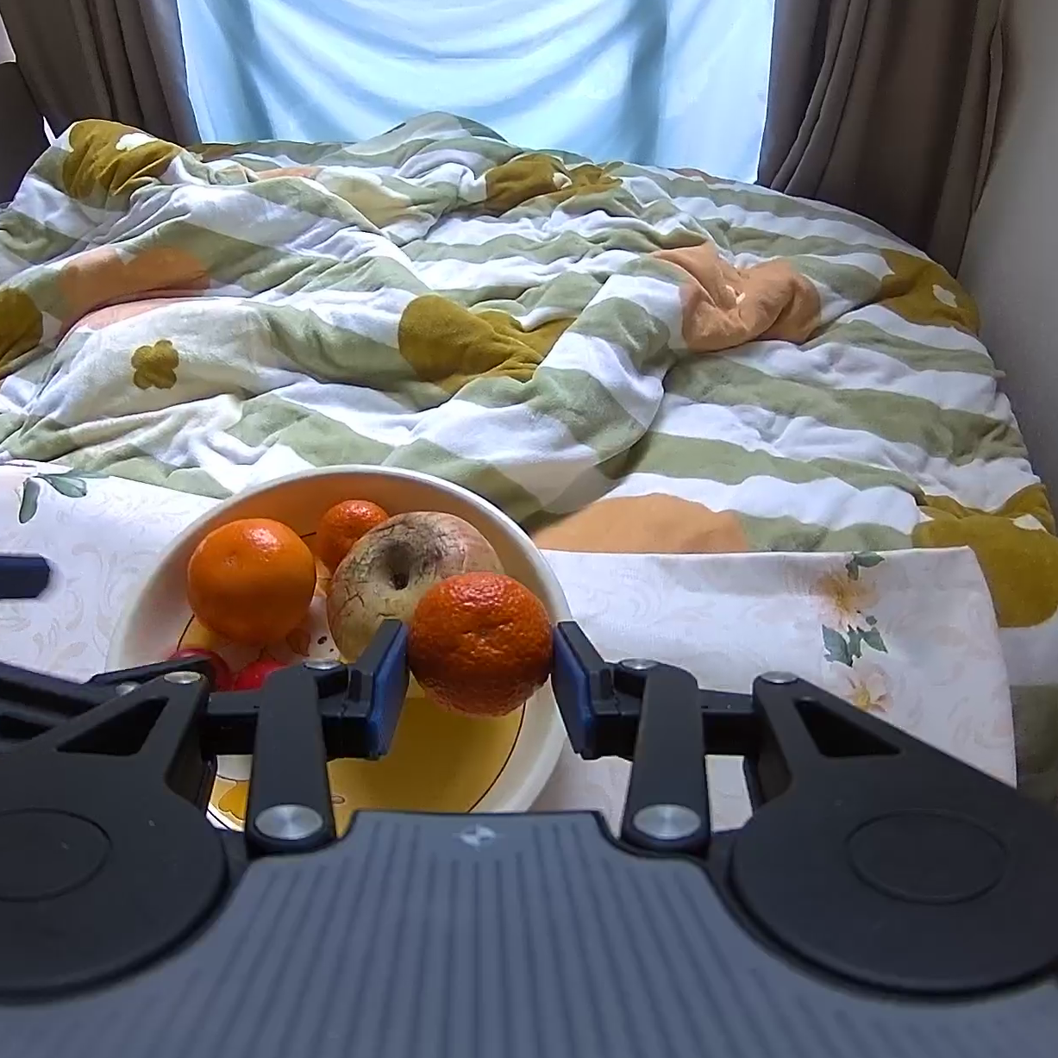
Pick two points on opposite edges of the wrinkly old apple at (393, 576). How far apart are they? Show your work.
Real span ≈ 6.4 cm
Endpoints: (328, 615), (475, 528)
Span in pixels = √((475 − 328)² + (615 − 528)²) = 171 px
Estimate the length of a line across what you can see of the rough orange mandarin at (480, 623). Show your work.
Real span ≈ 3.0 cm
Endpoints: (480, 572), (480, 715)
Span in pixels = 715 − 572 = 143 px
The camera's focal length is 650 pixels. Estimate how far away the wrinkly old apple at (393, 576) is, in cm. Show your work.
Depth = focal length × real span / span in pixels = 650 × 6.4 / 171 = 24.3 cm
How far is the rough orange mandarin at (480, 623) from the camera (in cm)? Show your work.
Depth = focal length × real span / span in pixels = 650 × 3.0 / 143 = 13.6 cm
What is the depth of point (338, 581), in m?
0.236
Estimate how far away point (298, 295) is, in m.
0.735
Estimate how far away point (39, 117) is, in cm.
112.9
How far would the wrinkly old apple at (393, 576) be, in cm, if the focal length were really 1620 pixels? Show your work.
Depth = focal length × real span / span in pixels = 1620 × 6.4 / 171 = 60.6 cm
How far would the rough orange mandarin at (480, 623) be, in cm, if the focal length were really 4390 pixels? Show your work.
Depth = focal length × real span / span in pixels = 4390 × 3.0 / 143 = 92.1 cm
